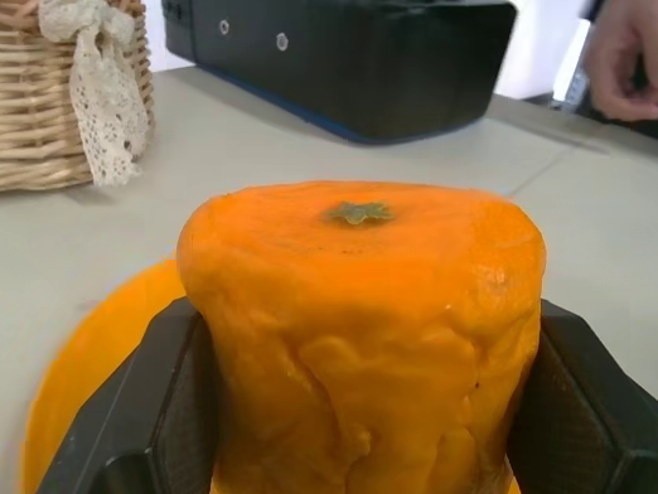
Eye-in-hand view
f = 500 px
Is point x=306, y=190 farther from the camera than point x=290, y=309, or is it the other way around?
Answer: point x=306, y=190
Pick the nearer of point x=435, y=211 and point x=39, y=62.
Answer: point x=435, y=211
How far does the camera sit from point x=289, y=482?
Answer: 7.5 centimeters
